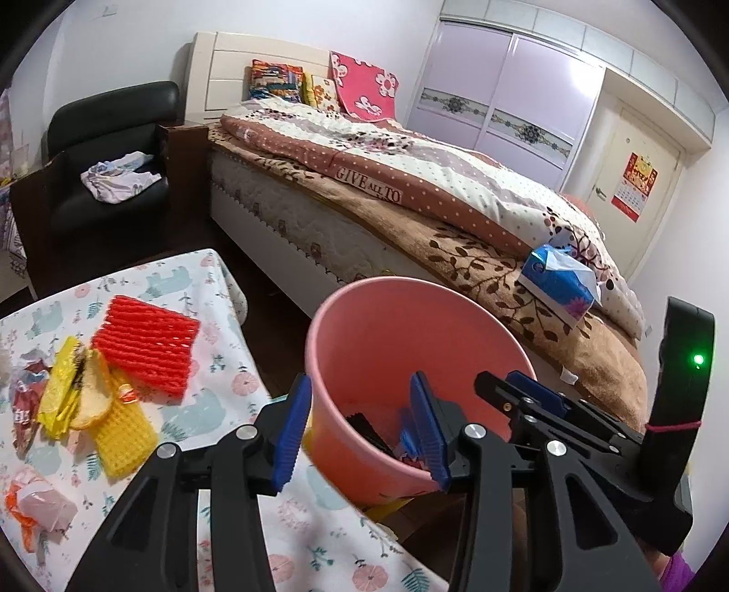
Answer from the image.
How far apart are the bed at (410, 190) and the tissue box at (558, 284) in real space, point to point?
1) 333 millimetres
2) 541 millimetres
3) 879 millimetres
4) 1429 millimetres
1

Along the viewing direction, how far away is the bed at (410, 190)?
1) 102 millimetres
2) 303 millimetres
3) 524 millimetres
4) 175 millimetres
3

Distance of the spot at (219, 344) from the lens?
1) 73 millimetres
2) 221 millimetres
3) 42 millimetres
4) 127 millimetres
2

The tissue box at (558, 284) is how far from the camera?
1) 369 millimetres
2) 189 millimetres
1

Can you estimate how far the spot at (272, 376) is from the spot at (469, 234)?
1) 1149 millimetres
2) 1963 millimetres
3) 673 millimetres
3

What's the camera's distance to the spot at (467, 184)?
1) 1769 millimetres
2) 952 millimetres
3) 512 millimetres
3

